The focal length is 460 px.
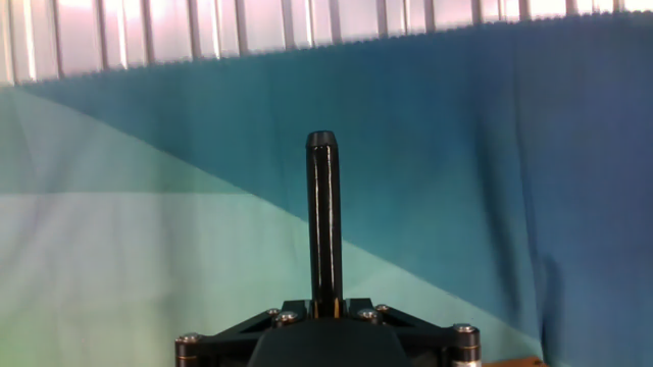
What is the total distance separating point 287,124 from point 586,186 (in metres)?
0.259

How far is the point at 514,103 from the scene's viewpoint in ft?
1.279

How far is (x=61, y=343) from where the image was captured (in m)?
0.395

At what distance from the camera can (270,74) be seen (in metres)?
0.390

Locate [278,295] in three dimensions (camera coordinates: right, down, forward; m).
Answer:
(-0.045, 0.090, 0.395)

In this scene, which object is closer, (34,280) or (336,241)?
(336,241)

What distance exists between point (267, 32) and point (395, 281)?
0.782 feet

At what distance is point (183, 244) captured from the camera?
39.4 cm

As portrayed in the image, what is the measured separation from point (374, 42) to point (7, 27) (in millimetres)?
312

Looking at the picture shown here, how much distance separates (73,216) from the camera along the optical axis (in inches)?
15.45

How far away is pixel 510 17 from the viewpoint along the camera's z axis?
1.271 ft

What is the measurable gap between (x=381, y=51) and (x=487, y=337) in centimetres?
26.0

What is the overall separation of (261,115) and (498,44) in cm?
20.8

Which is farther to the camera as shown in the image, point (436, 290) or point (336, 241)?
point (436, 290)

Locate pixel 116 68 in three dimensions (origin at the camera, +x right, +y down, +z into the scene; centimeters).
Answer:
(-17.9, -10.2, 38.8)

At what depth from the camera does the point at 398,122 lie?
0.391 m

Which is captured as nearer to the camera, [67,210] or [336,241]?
[336,241]

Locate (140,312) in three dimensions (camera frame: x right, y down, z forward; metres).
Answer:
(-0.162, 0.104, 0.395)

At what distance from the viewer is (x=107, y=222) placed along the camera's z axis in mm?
393

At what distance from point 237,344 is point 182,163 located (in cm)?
29.3

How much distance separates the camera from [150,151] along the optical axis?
39.1 centimetres
